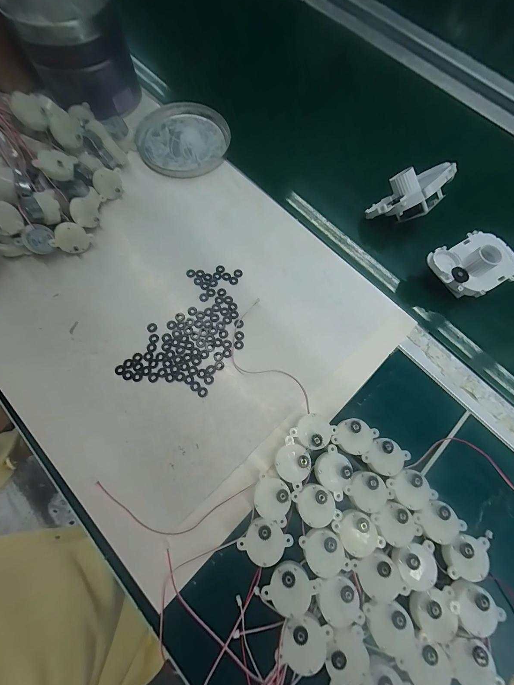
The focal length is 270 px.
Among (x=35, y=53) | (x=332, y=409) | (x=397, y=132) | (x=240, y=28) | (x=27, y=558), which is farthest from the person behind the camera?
(x=397, y=132)

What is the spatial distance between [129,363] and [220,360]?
0.316 feet

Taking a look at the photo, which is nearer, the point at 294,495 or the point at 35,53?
the point at 294,495

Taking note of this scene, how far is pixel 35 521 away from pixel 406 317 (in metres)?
0.416

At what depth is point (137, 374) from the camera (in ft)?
0.923

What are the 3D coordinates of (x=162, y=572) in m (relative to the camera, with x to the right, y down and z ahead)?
(-0.080, 0.196, 0.227)

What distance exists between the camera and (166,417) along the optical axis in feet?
0.877

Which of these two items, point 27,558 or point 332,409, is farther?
point 332,409

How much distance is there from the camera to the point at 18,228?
0.280 m

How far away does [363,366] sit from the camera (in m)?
0.299

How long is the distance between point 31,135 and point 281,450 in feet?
1.403

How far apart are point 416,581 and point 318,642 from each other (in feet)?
0.300

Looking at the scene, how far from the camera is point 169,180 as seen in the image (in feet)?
1.184

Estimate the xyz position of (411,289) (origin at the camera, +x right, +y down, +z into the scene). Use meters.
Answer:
(0.210, -0.072, 0.364)

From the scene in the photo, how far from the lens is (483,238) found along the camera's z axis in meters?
0.329

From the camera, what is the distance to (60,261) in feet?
1.036

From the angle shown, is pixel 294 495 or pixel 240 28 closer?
pixel 294 495

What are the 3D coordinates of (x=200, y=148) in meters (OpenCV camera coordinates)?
(-0.082, -0.280, 0.384)

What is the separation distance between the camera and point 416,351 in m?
0.308

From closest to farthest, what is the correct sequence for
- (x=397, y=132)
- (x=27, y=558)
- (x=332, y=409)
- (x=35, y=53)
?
(x=27, y=558) < (x=332, y=409) < (x=35, y=53) < (x=397, y=132)

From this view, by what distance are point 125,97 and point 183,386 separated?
44.3 centimetres

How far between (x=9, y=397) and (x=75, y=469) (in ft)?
0.339

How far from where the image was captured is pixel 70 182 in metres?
0.306
